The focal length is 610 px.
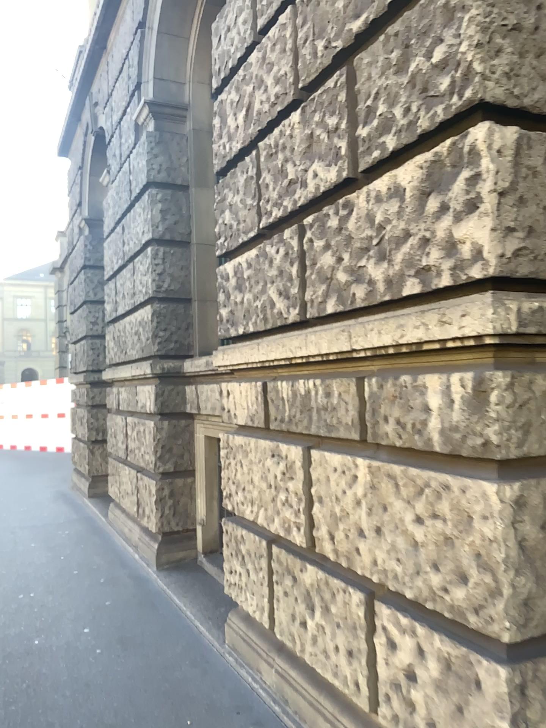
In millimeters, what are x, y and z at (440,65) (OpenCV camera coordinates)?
(525, -904, 1891)

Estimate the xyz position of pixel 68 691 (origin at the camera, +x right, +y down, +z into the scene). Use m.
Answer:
(-1.08, 1.77, 3.22)

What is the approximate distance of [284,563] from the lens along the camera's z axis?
2.96 metres

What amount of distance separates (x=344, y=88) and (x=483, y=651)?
205 centimetres

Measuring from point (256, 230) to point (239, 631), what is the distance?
230 centimetres

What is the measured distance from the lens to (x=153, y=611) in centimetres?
422

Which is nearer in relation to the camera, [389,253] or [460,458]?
[460,458]

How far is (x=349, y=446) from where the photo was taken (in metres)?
2.42

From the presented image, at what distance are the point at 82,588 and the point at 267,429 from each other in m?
2.61

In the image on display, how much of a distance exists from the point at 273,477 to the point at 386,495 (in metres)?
1.01

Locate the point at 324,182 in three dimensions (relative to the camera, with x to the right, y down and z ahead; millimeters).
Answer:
(221, -735, 2568)

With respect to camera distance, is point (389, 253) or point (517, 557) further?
point (389, 253)

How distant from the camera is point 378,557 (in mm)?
2217

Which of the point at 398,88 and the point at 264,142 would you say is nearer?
the point at 398,88

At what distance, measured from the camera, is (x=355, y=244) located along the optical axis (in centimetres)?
234

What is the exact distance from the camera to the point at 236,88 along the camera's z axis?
135 inches

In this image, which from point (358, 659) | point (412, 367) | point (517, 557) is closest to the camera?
point (517, 557)

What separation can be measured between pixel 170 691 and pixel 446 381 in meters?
2.33

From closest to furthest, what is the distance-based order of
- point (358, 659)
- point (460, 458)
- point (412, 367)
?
point (460, 458) < point (412, 367) < point (358, 659)

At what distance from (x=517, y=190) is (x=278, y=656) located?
2446 millimetres

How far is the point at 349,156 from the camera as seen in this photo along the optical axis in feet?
7.81

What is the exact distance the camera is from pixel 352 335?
7.66ft

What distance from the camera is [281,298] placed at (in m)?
2.93
